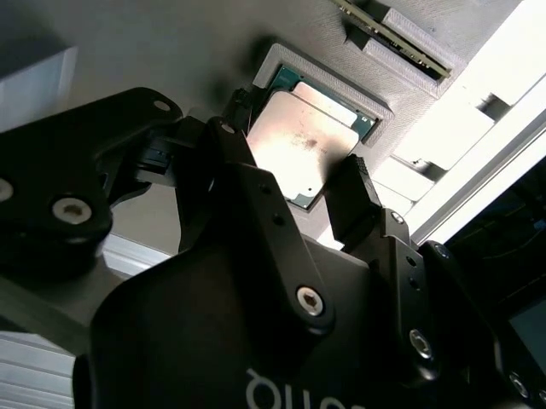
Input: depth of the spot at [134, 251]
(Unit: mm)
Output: 209
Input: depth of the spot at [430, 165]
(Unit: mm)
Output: 174
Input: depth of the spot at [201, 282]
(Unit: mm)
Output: 71
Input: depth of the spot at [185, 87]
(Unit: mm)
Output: 143
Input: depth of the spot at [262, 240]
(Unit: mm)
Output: 75
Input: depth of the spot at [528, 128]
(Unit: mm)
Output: 161
